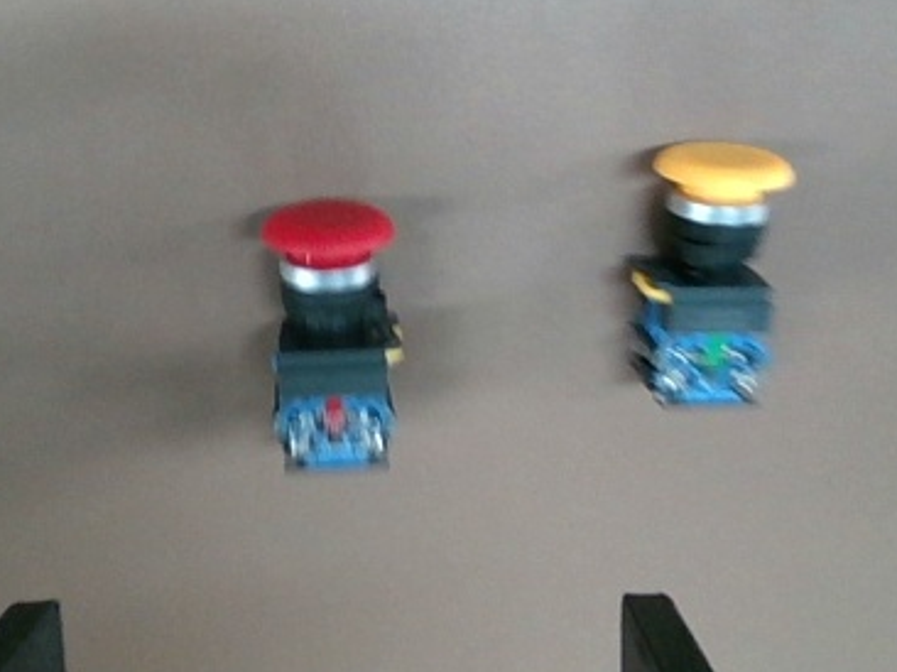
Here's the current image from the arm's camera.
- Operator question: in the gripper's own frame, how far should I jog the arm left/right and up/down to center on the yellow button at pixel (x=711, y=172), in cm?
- The sideways and vertical offset from the gripper's axis to the yellow button at pixel (x=711, y=172) is 9.9 centimeters to the right and 7.4 centimeters up.
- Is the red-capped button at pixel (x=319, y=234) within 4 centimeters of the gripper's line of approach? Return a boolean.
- False
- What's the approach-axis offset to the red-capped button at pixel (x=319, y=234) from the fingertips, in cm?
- 11.4 centimeters ahead.
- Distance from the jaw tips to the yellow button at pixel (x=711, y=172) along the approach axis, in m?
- That'd be 0.115 meters.
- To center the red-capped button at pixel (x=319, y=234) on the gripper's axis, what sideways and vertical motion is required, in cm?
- Go 1.2 centimeters to the left and 5.7 centimeters up.
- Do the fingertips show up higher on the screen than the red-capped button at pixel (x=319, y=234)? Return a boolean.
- False.
